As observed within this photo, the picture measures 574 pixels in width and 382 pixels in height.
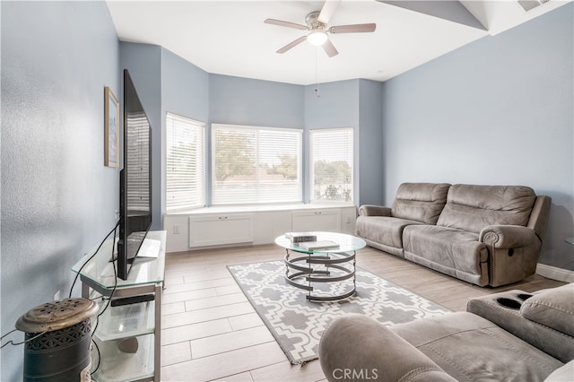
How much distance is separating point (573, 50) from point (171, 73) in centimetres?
478

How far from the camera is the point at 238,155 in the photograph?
201 inches

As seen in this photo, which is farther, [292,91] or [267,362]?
[292,91]

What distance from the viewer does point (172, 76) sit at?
4.13 metres

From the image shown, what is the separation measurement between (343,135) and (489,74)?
2.37m

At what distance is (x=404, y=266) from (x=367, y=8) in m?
3.03

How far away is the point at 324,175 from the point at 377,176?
1.03 metres

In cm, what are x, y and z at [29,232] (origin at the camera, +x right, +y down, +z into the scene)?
(-112, 18, 123)

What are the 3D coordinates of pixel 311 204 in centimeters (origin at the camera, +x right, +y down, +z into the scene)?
(48, 25, 554)

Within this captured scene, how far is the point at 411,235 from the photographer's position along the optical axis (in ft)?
11.8

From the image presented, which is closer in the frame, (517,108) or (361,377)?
(361,377)

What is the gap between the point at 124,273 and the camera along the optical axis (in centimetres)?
141

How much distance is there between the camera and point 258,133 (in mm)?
5254

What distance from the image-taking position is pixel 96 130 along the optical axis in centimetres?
244

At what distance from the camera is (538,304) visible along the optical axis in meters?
1.11

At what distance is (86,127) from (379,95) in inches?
194

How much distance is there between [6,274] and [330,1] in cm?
284

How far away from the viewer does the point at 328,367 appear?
97cm

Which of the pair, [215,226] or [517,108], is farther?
[215,226]

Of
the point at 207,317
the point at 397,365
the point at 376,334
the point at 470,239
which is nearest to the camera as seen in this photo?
the point at 397,365

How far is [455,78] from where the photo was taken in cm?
418

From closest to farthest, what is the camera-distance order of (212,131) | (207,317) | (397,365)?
(397,365) → (207,317) → (212,131)

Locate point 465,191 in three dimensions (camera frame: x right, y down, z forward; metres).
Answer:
(2.34, 0.01, 3.74)
